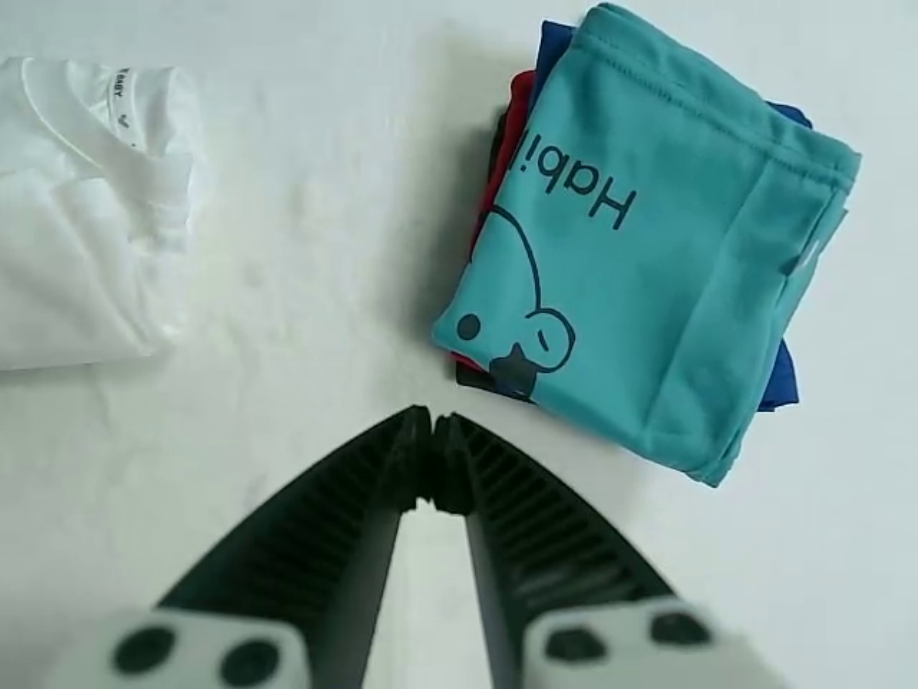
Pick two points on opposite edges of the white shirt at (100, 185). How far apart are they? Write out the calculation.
Real span: about 13.7 cm
Edge pixels: (100, 66), (100, 362)
Span in pixels = 362 - 66 = 296 px
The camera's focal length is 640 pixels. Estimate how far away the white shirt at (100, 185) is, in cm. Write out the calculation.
Distance = focal length * real span / span in pixels = 640 * 13.7 / 296 = 29.6 cm
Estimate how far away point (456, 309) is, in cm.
27.8
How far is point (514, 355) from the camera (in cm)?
28.0
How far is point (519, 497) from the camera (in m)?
0.106
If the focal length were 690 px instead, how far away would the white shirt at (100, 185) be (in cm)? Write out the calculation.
Distance = focal length * real span / span in pixels = 690 * 13.7 / 296 = 31.9 cm
